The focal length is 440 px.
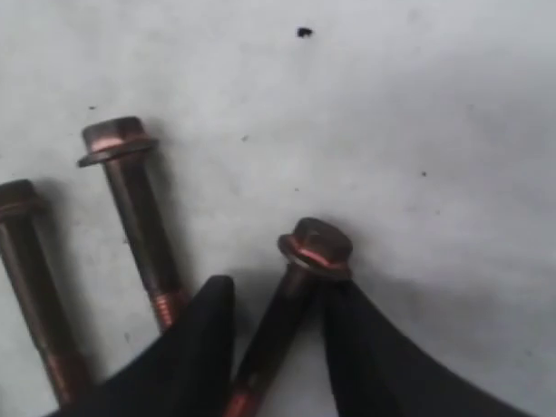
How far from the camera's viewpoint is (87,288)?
0.13 m

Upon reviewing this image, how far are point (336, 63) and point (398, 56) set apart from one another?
1.6 centimetres

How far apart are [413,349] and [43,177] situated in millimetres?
106

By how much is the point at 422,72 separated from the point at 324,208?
4.3 centimetres

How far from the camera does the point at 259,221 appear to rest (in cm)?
12.1

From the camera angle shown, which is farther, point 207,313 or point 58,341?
point 58,341

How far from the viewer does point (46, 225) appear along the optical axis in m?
0.13

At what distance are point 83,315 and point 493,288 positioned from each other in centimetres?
11.2

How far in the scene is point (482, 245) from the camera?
0.378 feet

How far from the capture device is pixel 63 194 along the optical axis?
0.415 ft

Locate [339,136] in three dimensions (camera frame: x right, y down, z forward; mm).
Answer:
(16, -19, 116)

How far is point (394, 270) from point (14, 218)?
10.2 centimetres

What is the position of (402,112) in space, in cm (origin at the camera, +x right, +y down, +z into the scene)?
(3.2, -2.5, 11.4)

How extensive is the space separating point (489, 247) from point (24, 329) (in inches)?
5.15

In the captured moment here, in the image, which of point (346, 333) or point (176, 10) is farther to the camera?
point (176, 10)

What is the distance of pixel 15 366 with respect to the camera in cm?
13.5

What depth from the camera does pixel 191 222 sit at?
0.12 meters

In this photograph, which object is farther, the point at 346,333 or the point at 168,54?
the point at 168,54

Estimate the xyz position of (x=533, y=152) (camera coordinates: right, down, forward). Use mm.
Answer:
(64, -14, 111)

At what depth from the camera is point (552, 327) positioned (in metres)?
0.12

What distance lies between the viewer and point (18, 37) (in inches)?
4.85
